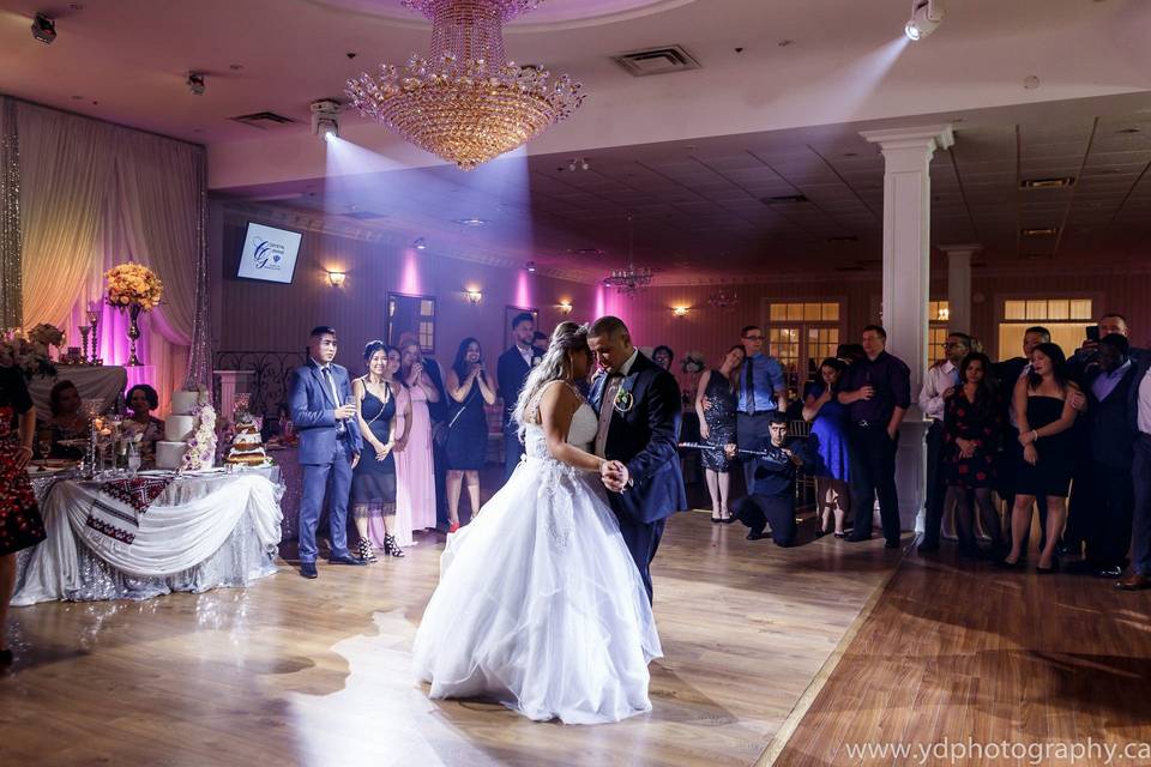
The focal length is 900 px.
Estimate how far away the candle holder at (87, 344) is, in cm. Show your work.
Edges: (86, 324), (86, 364)
True span ~ 36.5 cm
Apparent span = 364 - 324 = 40 px
Depth = focal length * true span / apparent span = 900 * 36.5 / 40 = 821.2 cm
